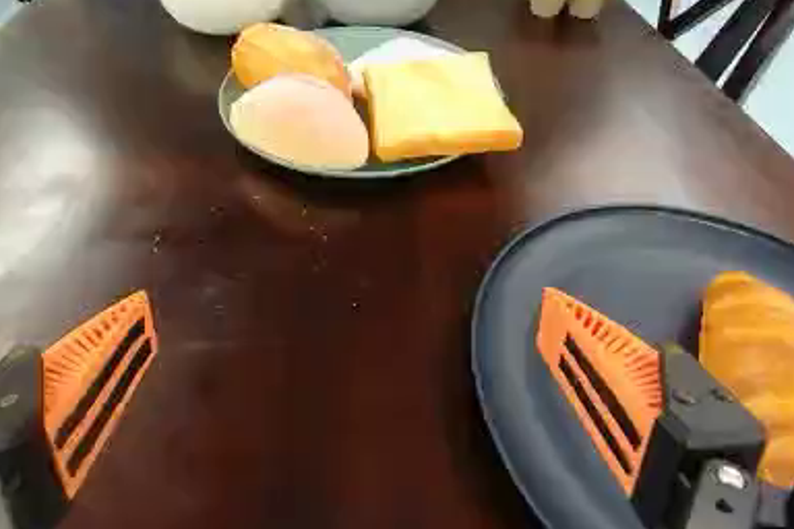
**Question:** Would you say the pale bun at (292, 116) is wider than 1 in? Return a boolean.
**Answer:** true

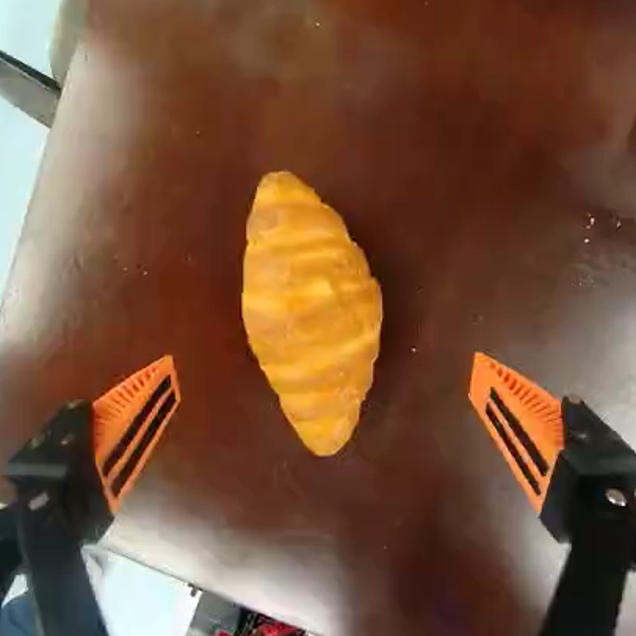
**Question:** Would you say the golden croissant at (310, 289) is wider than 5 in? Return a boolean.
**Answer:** false

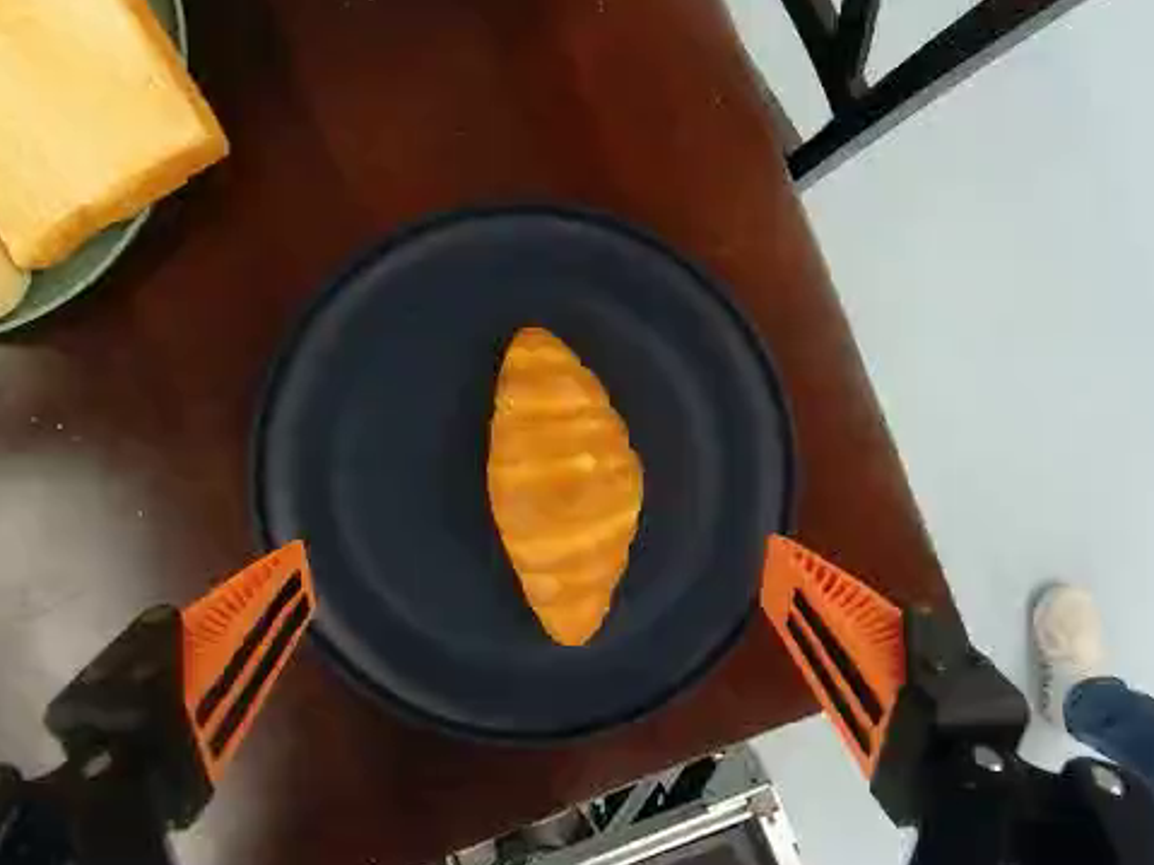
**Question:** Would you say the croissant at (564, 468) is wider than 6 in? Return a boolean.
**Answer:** false

